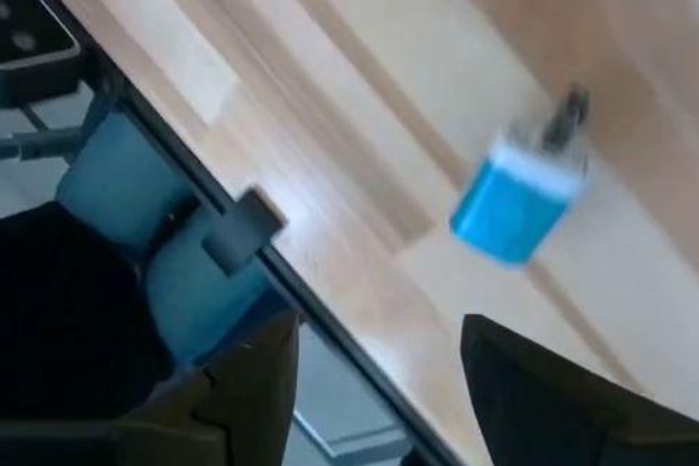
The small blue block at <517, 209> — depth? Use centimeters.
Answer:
Approximately 13.0 centimeters.
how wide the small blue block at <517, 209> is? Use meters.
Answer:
Approximately 0.029 meters.
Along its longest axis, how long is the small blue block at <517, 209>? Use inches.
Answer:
Approximately 2.2 inches.
